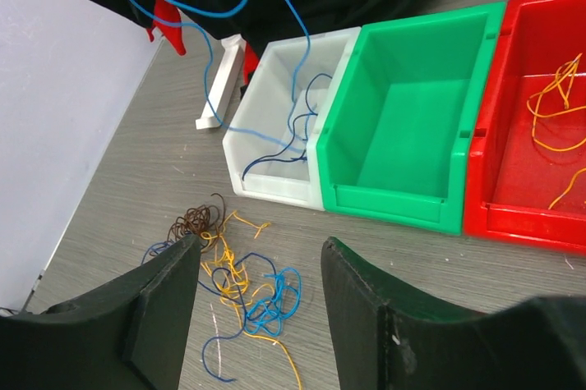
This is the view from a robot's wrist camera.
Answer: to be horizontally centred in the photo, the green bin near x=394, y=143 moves left.
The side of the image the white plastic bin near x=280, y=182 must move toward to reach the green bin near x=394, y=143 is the right.
